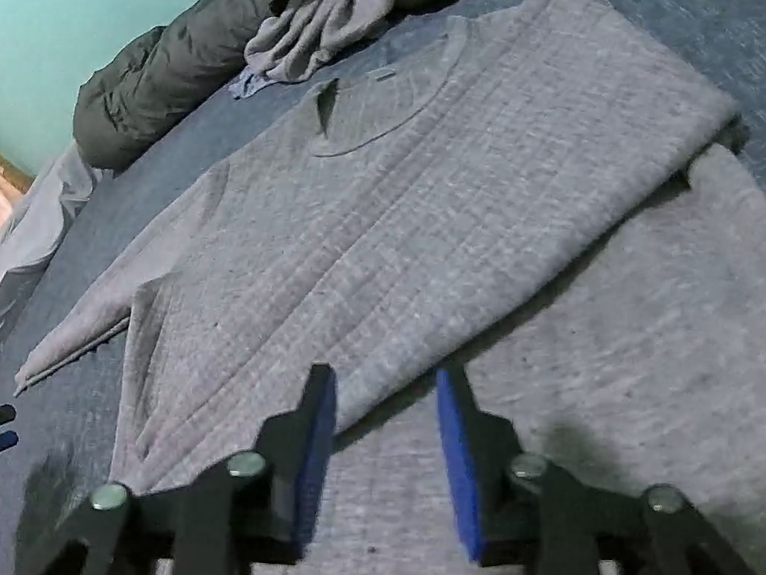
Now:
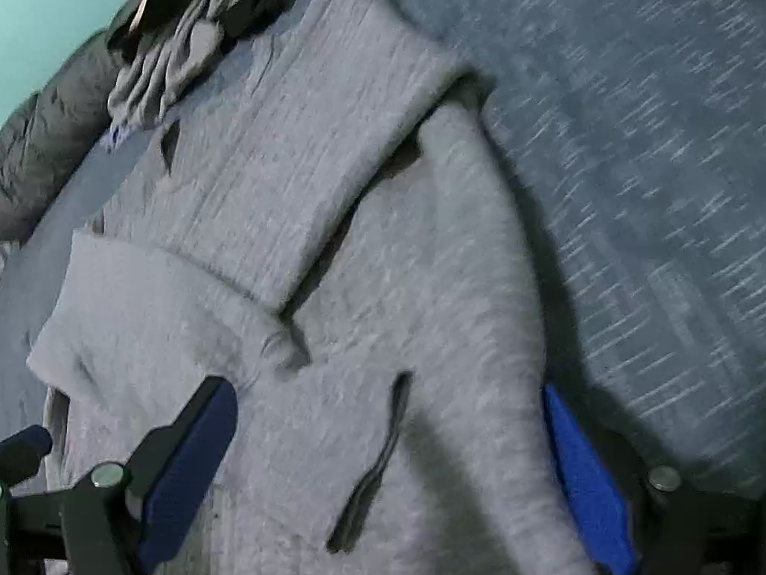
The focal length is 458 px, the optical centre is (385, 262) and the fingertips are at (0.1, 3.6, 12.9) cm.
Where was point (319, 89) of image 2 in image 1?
[550, 84]
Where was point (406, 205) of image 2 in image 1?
[687, 242]
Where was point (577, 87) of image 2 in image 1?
out of view
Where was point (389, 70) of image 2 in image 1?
[655, 88]
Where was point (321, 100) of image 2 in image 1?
[555, 97]
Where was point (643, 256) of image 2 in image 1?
out of view
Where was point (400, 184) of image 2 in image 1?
[672, 216]
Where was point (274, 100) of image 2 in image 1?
[486, 83]
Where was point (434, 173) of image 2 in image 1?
[717, 214]
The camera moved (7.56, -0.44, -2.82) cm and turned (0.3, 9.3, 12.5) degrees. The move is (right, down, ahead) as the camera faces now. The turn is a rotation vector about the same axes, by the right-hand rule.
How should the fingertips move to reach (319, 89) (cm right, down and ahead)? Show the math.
Same point in image 1: (550, 84)
Lens distortion: too large to triangulate
Depth by eye ≈ 28.3 cm
Right of the camera ≈ -4.3 cm
Down from the camera ≈ -11.4 cm
From the fingertips = (right, down, depth) - fingertips = (-4.3, -11.4, 28.3) - (0.1, 3.6, 12.9) = (-4.4, -15.0, 15.4) cm
Between the fingers? no
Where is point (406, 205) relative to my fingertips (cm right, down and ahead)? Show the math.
Same point in image 1: (687, 242)
Lens distortion: too large to triangulate
Depth by eye ≈ 18.9 cm
Right of the camera = (x - centre x) · depth / focal length = (406 - 385) · 18.9 / 458 = 0.9 cm
Down from the camera = (y - centre y) · depth / focal length = (205 - 262) · 18.9 / 458 = -2.4 cm
From the fingertips = (right, down, depth) - fingertips = (0.9, -2.4, 18.9) - (0.1, 3.6, 12.9) = (0.8, -6.0, 6.0) cm
Between the fingers? no
